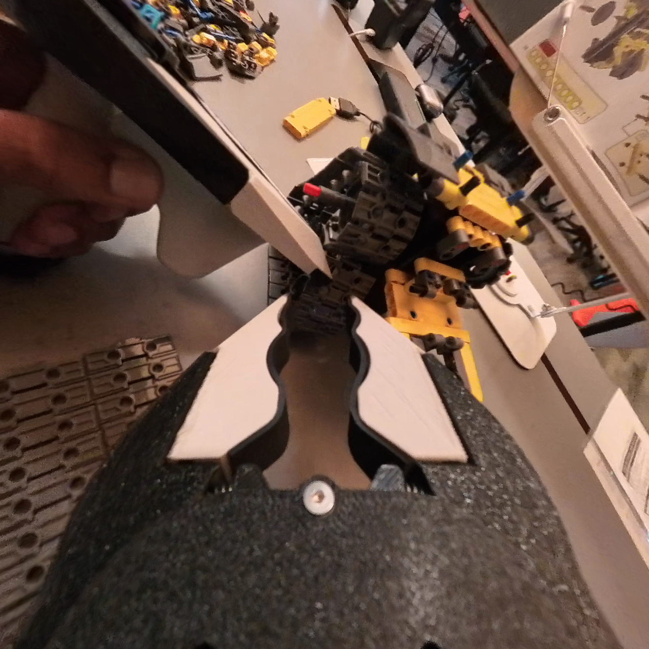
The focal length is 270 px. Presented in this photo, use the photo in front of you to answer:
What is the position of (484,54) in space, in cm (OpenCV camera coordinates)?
(80.2, -135.7, 136.8)

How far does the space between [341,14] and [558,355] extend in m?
0.657

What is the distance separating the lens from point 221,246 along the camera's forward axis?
120 millimetres

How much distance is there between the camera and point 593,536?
0.892ft

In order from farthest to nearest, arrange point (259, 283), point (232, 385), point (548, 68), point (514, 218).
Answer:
point (548, 68) → point (259, 283) → point (514, 218) → point (232, 385)

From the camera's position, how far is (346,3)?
47.5cm

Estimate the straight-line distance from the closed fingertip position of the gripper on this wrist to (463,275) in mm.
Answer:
85

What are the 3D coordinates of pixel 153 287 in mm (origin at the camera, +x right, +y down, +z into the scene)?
(-102, -22, 163)

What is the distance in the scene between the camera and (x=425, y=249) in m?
0.148

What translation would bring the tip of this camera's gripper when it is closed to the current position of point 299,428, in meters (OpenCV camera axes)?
(-0.016, 0.080, 0.021)

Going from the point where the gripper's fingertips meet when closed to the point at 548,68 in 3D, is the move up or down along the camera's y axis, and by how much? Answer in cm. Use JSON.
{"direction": "up", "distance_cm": 21.1}

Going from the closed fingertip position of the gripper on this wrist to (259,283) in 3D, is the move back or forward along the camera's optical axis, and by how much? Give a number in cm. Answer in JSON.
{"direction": "forward", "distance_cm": 4.6}

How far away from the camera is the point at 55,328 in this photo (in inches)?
5.27

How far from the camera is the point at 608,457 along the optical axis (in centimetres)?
34.4

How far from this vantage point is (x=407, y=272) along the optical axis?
157mm

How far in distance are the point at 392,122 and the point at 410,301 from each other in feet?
0.276

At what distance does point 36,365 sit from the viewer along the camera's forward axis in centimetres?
12.2

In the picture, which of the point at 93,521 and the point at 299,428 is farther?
the point at 299,428

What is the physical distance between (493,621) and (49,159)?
5.79 inches

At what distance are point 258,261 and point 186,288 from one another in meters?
0.056

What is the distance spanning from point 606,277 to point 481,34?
3.094 meters

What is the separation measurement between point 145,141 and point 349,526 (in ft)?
0.423

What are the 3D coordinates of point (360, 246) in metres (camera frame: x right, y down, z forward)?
(0.018, -0.039, 0.136)

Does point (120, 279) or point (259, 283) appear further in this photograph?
point (259, 283)

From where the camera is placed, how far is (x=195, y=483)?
2.27 inches

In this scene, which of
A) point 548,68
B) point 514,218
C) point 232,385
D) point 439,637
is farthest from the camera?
point 548,68
